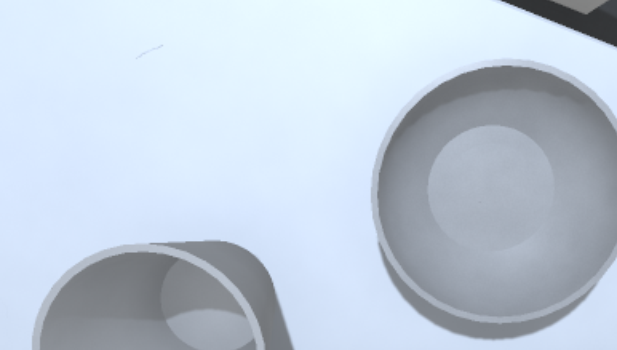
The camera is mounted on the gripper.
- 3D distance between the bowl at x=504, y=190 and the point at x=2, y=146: 255 mm
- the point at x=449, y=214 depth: 306 mm
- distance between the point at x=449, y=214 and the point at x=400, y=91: 66 mm
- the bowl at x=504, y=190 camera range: 302 mm
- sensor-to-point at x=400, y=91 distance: 310 mm
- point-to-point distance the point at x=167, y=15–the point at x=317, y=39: 74 mm
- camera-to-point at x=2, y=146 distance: 339 mm
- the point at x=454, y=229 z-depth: 306 mm
